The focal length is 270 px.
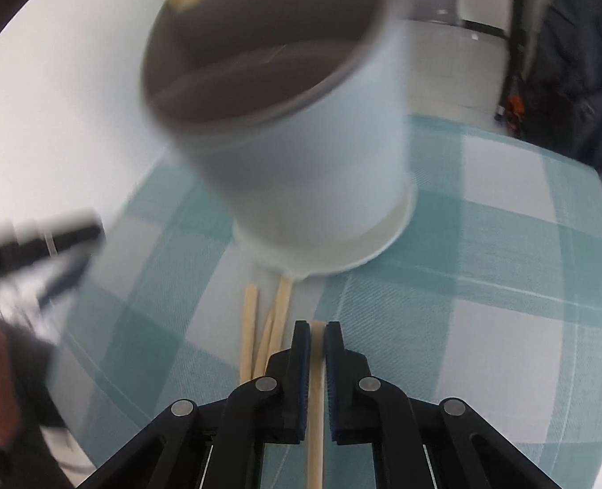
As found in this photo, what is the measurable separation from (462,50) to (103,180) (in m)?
1.892

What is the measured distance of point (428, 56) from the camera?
1.077m

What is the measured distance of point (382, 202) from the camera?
119 mm

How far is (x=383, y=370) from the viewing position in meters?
0.116

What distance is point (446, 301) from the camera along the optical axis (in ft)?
0.409

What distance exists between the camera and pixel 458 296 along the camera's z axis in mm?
124

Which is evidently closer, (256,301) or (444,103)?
(256,301)

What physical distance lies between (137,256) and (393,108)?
0.688 ft

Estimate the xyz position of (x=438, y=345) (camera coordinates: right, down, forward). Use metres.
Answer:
(0.067, 0.049, 0.115)

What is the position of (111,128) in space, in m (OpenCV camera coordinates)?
(-0.658, -0.406, 0.717)

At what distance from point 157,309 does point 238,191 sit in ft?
0.404

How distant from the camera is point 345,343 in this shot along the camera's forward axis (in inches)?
5.05

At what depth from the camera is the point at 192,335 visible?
5.95 inches

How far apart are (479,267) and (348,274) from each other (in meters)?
0.075

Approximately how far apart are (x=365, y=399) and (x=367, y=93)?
89 mm

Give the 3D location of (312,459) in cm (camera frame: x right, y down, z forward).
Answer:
(0.4, 9.8, 9.7)

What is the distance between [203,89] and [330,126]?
2.03 inches

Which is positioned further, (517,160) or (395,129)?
(517,160)

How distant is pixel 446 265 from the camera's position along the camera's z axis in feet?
0.441

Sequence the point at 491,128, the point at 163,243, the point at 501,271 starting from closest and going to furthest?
the point at 501,271 → the point at 163,243 → the point at 491,128

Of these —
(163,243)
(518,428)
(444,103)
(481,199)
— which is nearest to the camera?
(518,428)

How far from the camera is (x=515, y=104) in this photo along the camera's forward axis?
64.7cm

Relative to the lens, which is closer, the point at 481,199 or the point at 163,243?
the point at 481,199
